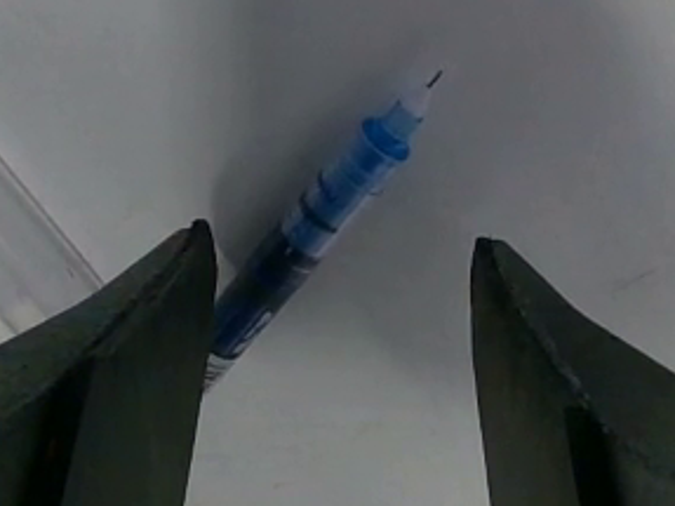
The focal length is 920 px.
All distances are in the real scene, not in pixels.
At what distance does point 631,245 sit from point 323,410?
6.9 centimetres

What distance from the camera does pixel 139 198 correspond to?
0.16m

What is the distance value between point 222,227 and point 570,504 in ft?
0.32

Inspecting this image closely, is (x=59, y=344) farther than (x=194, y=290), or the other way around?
(x=194, y=290)

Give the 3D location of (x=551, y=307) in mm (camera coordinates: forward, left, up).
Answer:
(111, -26, -6)

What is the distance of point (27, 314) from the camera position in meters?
0.17

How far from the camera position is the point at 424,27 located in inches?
5.34

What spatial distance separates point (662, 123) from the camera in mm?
145

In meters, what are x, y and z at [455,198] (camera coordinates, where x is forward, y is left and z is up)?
(0.155, -0.020, 0.009)

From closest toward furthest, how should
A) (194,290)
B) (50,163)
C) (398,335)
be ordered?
(194,290)
(50,163)
(398,335)

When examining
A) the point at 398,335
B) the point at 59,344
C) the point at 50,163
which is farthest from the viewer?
the point at 398,335

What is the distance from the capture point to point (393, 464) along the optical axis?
0.20m

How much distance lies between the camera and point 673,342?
0.17 m

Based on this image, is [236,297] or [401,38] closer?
[401,38]

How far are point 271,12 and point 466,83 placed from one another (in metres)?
0.03

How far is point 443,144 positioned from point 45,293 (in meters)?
0.08

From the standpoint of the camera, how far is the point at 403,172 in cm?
15.3

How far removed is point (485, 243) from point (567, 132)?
0.02 metres

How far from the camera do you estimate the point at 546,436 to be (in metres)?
0.09

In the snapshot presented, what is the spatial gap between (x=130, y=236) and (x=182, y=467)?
0.152 feet

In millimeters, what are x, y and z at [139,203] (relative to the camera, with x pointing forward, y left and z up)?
(158, 33, 9)

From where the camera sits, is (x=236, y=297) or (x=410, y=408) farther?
(x=410, y=408)

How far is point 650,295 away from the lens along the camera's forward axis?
168 mm
